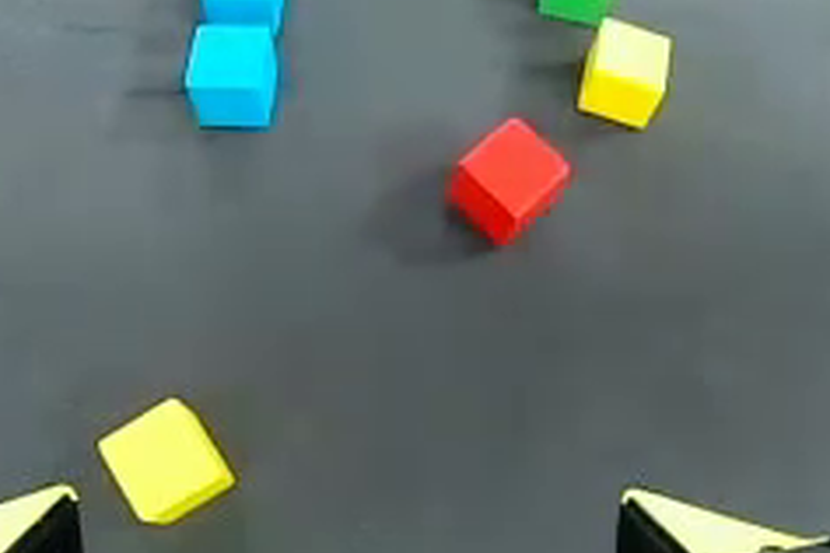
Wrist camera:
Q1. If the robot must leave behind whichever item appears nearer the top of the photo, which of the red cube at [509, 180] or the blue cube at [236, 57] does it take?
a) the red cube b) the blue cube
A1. a) the red cube

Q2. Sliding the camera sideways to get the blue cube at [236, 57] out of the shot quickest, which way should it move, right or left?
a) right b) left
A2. a) right

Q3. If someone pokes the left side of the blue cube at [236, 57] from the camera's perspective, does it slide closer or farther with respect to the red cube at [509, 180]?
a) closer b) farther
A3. a) closer

